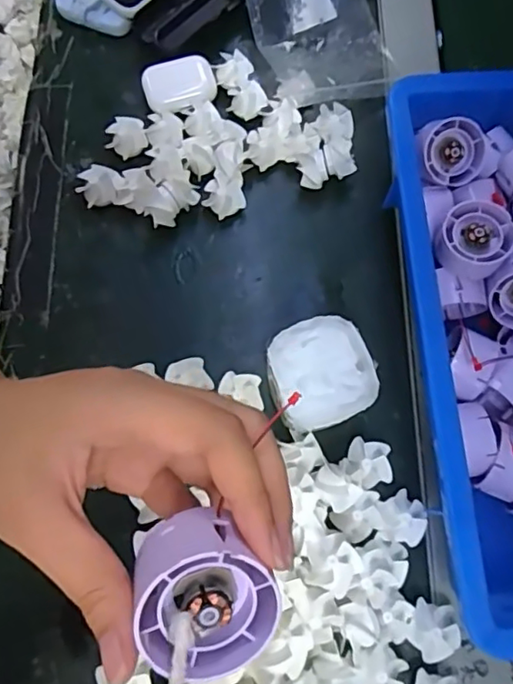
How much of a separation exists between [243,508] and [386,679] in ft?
0.800

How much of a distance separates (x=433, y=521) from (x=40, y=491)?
0.937 feet

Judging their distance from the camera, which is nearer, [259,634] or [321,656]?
[259,634]

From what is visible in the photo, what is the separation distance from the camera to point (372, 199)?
44.4 cm

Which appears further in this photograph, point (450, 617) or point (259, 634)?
point (450, 617)

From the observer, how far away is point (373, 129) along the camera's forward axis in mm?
468

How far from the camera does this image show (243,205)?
44.3 centimetres

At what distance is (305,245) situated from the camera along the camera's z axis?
44.8 centimetres

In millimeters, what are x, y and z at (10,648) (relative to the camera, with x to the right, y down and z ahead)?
(-156, 193, 384)

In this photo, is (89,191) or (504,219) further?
(89,191)

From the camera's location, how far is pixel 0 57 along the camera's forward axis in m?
0.718

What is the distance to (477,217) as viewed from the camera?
369mm

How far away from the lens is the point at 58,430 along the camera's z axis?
7.75 inches

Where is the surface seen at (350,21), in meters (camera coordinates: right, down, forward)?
(0.084, -0.285, 0.484)

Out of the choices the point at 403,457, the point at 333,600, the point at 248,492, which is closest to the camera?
the point at 248,492

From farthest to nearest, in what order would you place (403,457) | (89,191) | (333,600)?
(89,191) → (403,457) → (333,600)

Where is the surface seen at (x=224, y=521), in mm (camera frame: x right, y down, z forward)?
(-10, 60, 198)

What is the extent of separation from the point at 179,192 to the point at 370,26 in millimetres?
242

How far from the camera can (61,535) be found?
7.89 inches

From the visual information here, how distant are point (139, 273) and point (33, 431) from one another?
259mm

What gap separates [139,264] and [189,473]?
0.833 feet

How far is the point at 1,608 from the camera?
38.9 cm

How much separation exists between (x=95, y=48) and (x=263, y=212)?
22.1cm
